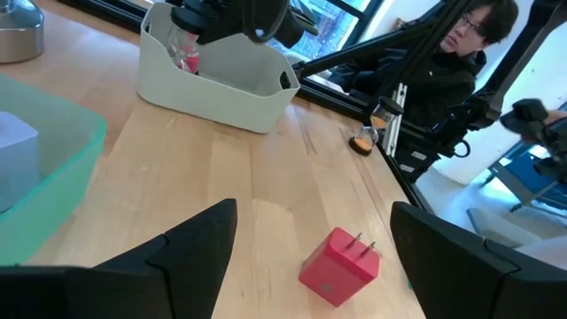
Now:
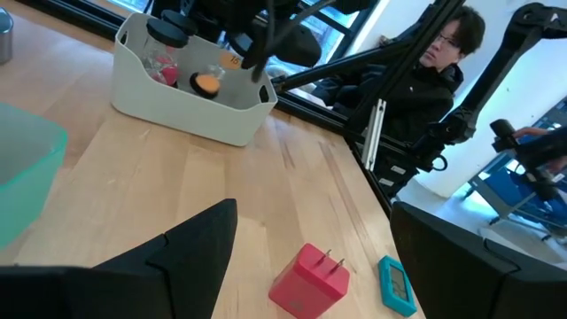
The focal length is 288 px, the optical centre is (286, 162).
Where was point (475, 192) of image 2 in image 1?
[495, 179]
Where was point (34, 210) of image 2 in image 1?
[78, 196]
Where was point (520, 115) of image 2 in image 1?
[546, 96]
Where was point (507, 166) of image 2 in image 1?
[530, 151]
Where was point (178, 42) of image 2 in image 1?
[200, 30]
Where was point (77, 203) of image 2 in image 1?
[114, 189]
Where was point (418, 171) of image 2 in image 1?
[440, 157]
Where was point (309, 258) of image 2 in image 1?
[340, 241]
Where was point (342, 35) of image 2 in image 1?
[356, 19]
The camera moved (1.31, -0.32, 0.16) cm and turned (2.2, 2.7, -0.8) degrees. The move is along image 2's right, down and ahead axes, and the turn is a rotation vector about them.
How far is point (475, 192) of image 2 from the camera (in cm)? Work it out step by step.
Match in image 1: (495, 179)
Lens distortion: small
With the camera's turn undone = (495, 179) rotated by (-2.2, -2.7, 0.8) degrees = (475, 192)
Disparity in x = 475 - 475 = 0 px, too small to triangulate
Depth ≈ 347.1 cm
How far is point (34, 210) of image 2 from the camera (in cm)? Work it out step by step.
Match in image 1: (78, 196)
Lens distortion: small
With the camera's turn undone = (78, 196) rotated by (-2.2, -2.7, 0.8) degrees = (55, 206)
Disparity in x = 55 - 34 = 21 px
Pixels from centre = 55 - 286 = -231 px
Depth = (focal length * move right - pixels from centre * move ahead) / disparity = (288 * 1.31 - (-231) * 0.16) / 21 = (377.28 - (-36.96)) / 21 = 414.24 / 21 = 19.7 cm
